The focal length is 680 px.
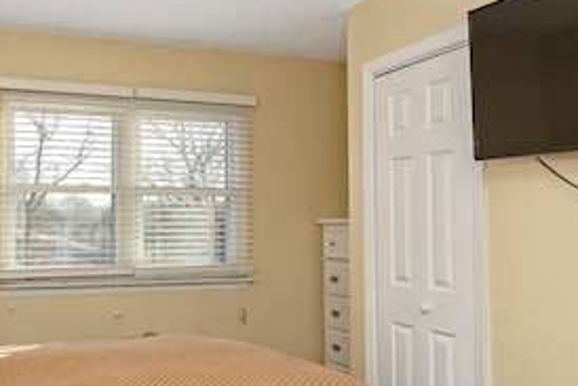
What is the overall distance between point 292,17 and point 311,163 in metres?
1.11

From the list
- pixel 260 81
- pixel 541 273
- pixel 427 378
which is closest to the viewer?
pixel 541 273

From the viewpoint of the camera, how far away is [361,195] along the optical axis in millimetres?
3611

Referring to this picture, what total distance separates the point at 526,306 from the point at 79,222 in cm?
239

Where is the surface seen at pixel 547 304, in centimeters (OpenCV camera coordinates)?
(93, 42, 264)

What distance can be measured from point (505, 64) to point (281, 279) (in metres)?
2.17

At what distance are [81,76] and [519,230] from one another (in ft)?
8.20

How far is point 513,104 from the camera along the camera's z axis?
2.66m

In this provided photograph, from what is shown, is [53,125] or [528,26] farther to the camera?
[53,125]

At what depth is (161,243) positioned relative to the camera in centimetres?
405

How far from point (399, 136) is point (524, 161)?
0.73 metres

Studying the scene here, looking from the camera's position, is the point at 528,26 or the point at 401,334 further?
the point at 401,334

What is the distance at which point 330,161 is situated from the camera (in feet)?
15.4

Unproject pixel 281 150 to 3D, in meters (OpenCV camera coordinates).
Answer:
(-0.06, -0.27, 4.51)

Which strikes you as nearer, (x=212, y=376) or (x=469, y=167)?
(x=212, y=376)

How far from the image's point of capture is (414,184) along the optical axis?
3276 mm

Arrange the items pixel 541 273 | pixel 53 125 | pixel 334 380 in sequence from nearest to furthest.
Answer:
pixel 334 380 → pixel 541 273 → pixel 53 125

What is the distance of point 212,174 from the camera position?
426cm

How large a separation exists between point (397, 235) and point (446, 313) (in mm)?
472

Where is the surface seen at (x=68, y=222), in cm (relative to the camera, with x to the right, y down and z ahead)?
(-128, 17, 378)

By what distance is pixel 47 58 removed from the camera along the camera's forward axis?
12.5 feet

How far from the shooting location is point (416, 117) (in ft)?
10.7

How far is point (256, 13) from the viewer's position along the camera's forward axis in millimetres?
3694
